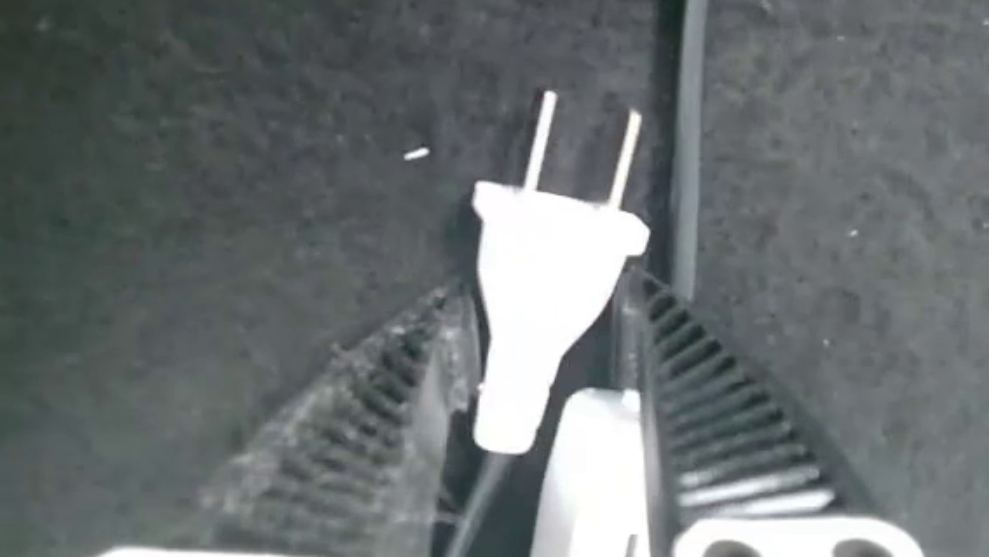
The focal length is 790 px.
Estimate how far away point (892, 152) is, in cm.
12.7
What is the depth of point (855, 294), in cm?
13.2
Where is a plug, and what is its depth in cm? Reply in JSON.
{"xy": [552, 255], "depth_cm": 11.1}
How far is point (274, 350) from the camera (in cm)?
11.4
